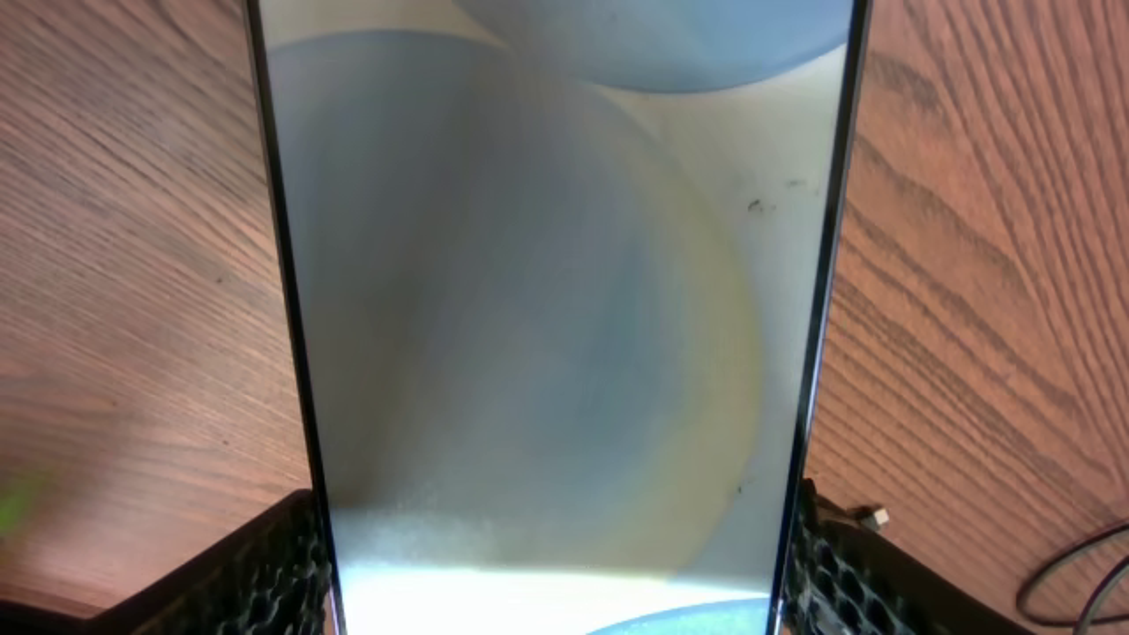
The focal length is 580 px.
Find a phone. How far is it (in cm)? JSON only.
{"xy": [558, 164], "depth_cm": 7.2}
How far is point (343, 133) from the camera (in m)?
0.071
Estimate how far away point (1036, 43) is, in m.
0.149
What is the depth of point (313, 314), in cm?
7.8
